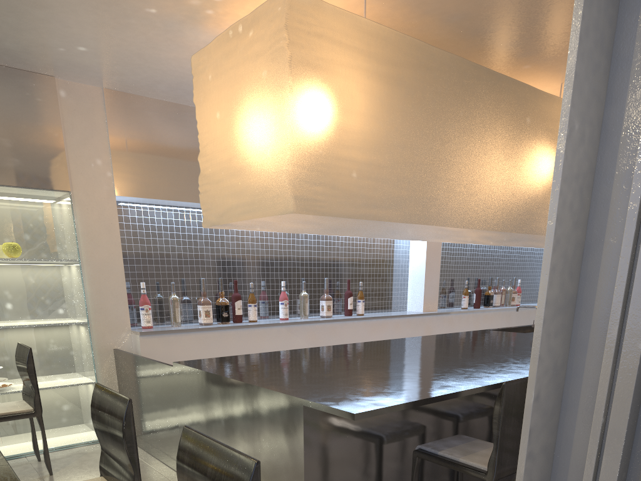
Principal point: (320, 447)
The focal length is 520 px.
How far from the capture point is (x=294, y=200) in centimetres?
115

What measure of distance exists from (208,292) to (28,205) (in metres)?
0.77

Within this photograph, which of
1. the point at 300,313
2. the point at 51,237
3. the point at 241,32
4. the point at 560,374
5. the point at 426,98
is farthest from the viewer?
the point at 300,313

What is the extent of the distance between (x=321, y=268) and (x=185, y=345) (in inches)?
37.1

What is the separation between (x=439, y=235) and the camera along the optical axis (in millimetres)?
2104

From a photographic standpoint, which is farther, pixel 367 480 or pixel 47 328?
pixel 47 328

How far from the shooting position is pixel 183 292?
2221 mm

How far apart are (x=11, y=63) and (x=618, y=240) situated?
1.85 metres

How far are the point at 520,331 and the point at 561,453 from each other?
219 cm

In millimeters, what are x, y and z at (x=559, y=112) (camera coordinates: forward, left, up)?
(1692, -786, 1101)

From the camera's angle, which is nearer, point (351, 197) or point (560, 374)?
point (560, 374)

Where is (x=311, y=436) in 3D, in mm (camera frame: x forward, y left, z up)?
(1107, 20, 25)

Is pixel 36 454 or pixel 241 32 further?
pixel 36 454

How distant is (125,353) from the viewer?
1.88 meters

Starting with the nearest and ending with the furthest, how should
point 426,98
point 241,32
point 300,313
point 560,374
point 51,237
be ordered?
point 560,374, point 241,32, point 426,98, point 51,237, point 300,313

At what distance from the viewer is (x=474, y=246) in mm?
3356

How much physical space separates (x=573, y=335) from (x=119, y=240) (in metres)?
1.77

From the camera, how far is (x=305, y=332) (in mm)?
2418

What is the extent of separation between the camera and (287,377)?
131 cm

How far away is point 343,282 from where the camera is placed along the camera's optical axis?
9.02ft

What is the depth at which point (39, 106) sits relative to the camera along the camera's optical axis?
5.39 ft

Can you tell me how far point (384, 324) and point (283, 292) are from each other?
1.96 feet

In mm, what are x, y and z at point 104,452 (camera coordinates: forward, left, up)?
(1043, 437, -10)
